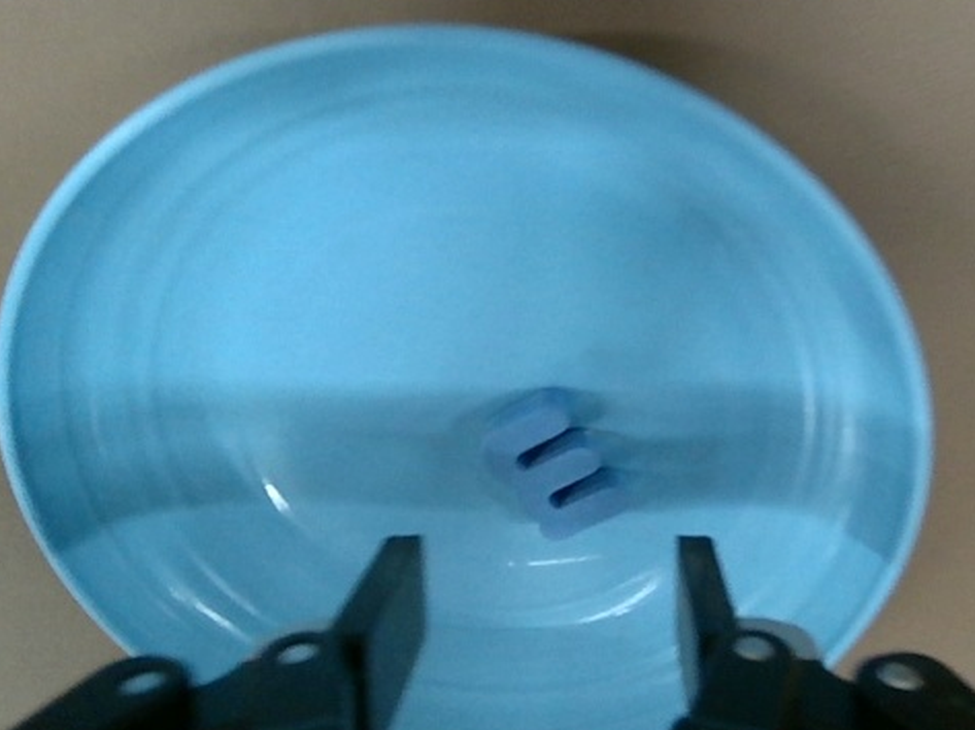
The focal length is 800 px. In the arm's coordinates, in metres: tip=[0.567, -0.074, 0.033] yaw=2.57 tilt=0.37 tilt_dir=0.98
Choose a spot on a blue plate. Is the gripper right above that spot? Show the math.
Blue plate: pixel (365, 236)
Spot straight below the gripper: (554, 485)
Gap right in the image ≈ -0.037 m
Gap up in the image ≈ 0.063 m
Image right, in the arm's axes = (cos(yaw), sin(yaw)) = (cos(2.57), sin(2.57)) = (-0.841, 0.541)
Image up, in the arm's axes = (-sin(yaw), cos(yaw)) = (-0.541, -0.841)
Move = gap right × image right + gap up × image up = -0.037 × (-0.841, 0.541) + 0.063 × (-0.541, -0.841) = (-0.003, -0.073) m
Target = tip + move = (0.567, -0.074) + (-0.003, -0.073) = (0.564, -0.147) m
Distance to move = √((-0.003)² + (-0.073)²) = 0.073 m
Lined up (within 0.02 m)? 0.073 ≥ 0.02, so no
